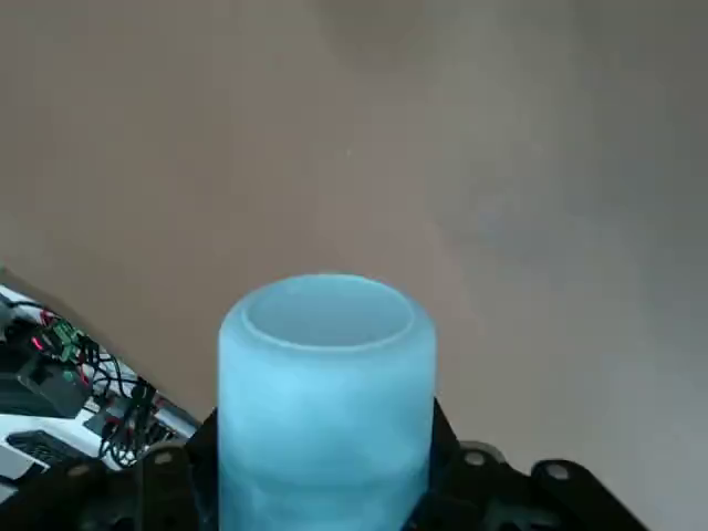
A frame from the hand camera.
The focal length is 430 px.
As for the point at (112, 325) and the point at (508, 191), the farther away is the point at (112, 325).
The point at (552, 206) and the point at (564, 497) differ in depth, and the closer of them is the point at (564, 497).
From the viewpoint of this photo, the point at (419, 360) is 10.4 centimeters away.
